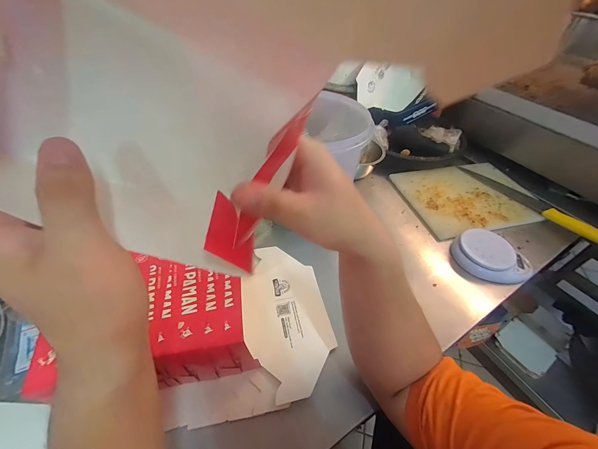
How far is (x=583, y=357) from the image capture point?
3.288ft

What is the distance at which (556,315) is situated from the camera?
1123 millimetres

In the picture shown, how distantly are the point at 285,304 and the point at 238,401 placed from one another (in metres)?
0.164

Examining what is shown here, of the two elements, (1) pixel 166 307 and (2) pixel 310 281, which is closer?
(1) pixel 166 307

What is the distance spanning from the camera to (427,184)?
2.440 ft

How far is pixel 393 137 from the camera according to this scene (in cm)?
84.6

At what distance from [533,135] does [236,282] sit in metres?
0.951

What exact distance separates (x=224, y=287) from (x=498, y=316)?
46.76 inches

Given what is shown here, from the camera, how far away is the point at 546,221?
2.132ft

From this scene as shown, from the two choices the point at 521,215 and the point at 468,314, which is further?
the point at 468,314

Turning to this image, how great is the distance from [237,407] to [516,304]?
1.222 m

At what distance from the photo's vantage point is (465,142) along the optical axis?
788 millimetres

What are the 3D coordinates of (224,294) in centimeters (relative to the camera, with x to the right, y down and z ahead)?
(-10.2, 9.6, 37.1)

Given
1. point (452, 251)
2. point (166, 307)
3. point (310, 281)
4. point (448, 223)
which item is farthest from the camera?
point (448, 223)

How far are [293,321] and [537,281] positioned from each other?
1398 mm

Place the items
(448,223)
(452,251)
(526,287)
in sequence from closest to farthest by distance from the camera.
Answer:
(452,251) < (448,223) < (526,287)

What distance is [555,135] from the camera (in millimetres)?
730

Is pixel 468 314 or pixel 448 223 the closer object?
pixel 448 223

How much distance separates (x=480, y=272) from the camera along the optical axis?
0.547 metres

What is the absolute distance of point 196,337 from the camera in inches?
13.16

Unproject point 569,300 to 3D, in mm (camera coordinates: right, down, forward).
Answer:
(1225, 346, 1230)

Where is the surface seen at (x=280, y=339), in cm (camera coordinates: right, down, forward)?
(-3.0, 18.8, 44.6)

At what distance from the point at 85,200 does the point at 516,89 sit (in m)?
1.392
